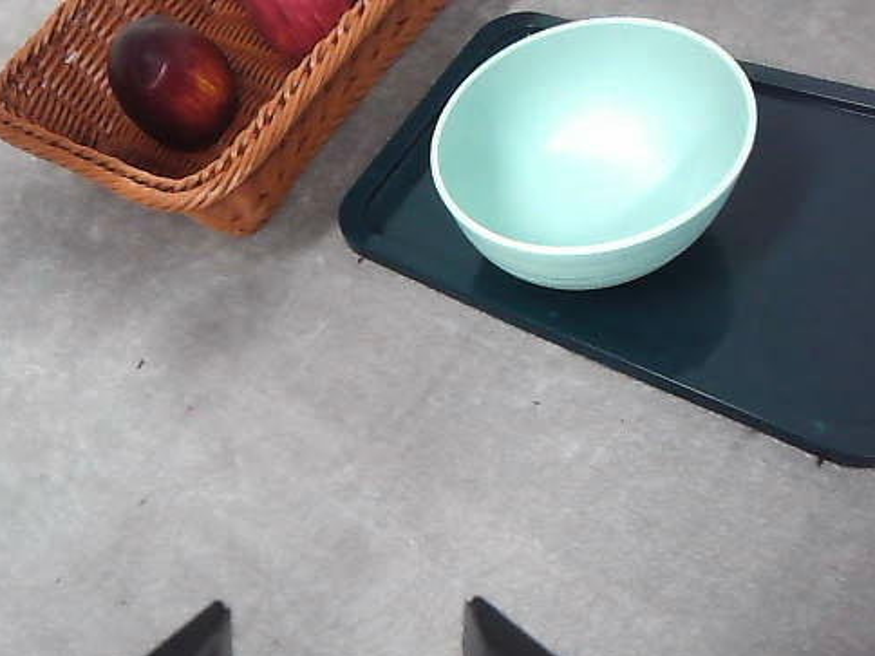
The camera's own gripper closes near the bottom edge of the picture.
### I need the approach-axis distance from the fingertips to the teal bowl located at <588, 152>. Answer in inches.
Around 11.3 inches to go.

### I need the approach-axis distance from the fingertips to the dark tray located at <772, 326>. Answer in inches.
Around 8.1 inches to go.

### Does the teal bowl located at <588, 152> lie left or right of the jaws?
Going by the photo, right.

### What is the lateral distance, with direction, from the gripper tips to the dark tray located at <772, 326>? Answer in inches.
Looks like 6.5 inches right.

